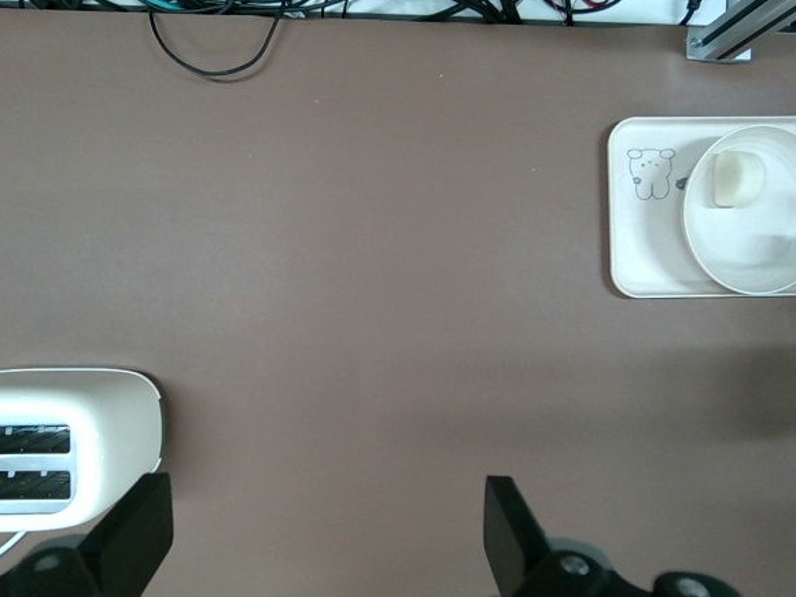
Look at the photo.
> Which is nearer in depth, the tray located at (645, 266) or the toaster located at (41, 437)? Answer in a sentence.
Out of the tray located at (645, 266) and the toaster located at (41, 437), closest to the camera is the toaster.
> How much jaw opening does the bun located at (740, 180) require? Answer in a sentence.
A grasp on the bun located at (740, 180) requires a jaw opening of about 2.5 inches.
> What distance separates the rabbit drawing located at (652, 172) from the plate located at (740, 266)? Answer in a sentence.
Taking depth into account, the rabbit drawing located at (652, 172) and the plate located at (740, 266) are 6.4 inches apart.
